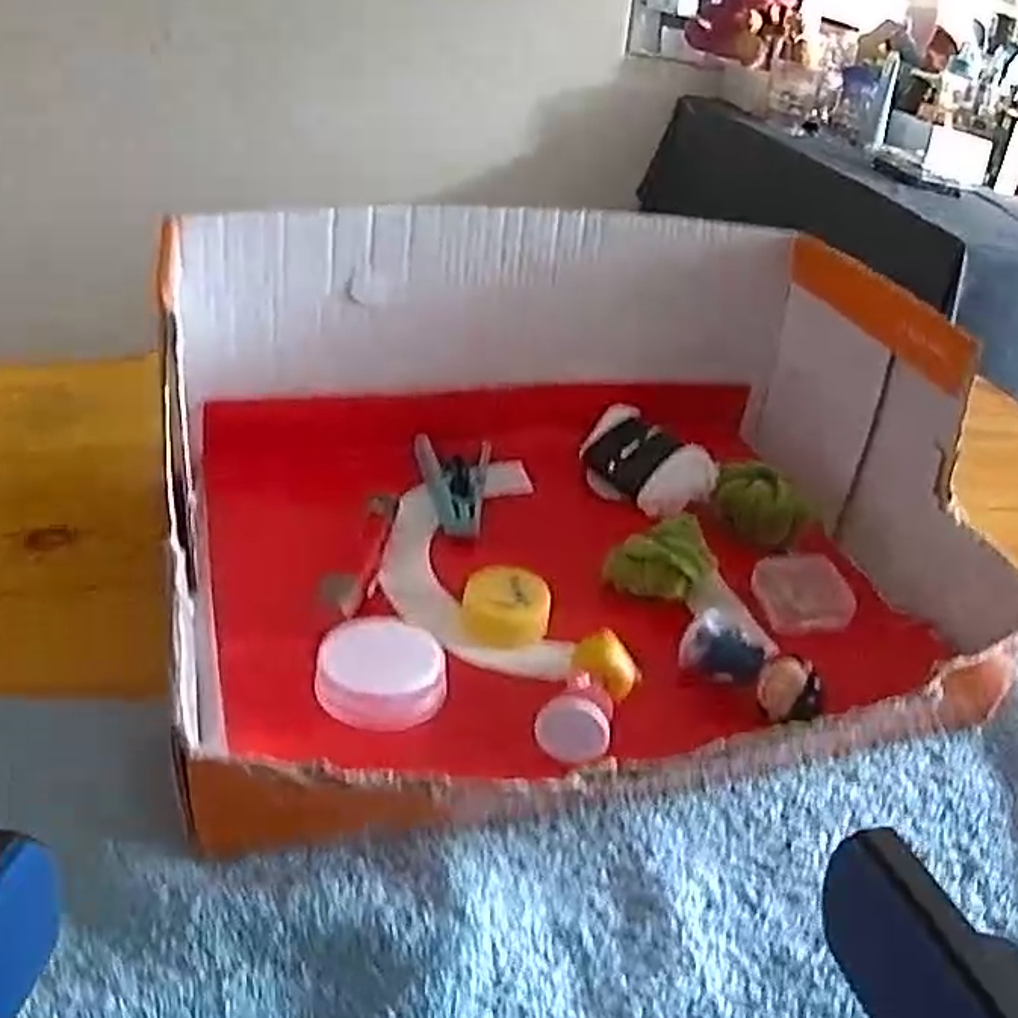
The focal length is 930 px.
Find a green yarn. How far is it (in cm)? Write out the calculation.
Position in the image: (660, 563)
Endpoints: (615, 588), (707, 544)
Apparent size = √((707 - 615)² + (588 - 544)²) = 102 px
True size ≈ 3.7 cm
Distance from the camera = focal length × true size / apparent size = 930 × 3.7 / 102 = 33.7 cm
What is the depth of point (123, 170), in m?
1.17
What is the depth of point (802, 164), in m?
1.00
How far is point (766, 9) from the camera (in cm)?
113.5
